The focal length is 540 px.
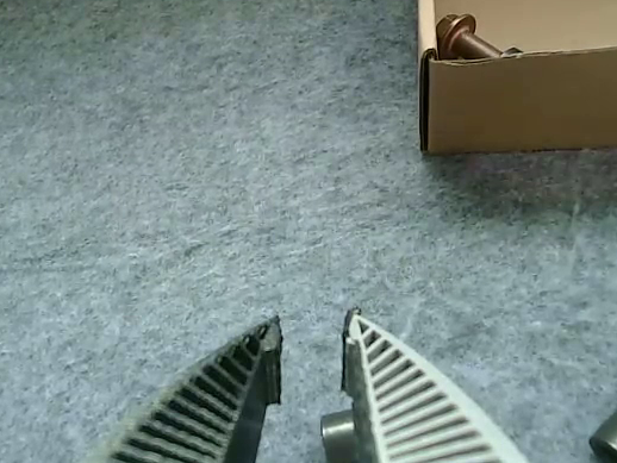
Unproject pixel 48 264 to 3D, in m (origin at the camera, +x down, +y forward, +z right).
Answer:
(0.014, 0.226, -0.108)

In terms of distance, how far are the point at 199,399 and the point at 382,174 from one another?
139 millimetres

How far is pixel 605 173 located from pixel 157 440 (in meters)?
0.18

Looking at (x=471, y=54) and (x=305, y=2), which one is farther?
(x=305, y=2)

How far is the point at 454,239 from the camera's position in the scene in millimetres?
195

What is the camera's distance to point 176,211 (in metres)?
0.23

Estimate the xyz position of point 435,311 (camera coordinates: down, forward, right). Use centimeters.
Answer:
(2.7, 18.3, 4.3)

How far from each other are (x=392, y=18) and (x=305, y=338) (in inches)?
6.55

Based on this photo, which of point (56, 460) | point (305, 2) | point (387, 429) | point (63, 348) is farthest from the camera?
point (305, 2)

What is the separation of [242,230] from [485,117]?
0.10 m

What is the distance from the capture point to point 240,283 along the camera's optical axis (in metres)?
0.20

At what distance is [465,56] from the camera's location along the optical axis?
0.22m

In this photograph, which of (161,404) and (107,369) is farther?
(107,369)

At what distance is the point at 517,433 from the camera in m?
0.16

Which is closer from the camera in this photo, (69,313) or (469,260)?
(469,260)

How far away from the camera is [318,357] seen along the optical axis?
18.2 centimetres

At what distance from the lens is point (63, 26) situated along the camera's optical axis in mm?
315

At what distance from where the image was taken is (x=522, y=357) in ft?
0.55

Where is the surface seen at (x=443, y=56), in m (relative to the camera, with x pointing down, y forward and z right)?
(-0.074, 0.230, 0.057)

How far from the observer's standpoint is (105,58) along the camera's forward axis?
29.2 centimetres

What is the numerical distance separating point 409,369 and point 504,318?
0.08 metres

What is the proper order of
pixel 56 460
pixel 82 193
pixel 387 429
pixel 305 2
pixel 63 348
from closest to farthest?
pixel 387 429 → pixel 56 460 → pixel 63 348 → pixel 82 193 → pixel 305 2

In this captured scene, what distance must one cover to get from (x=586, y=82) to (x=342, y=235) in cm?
9.7
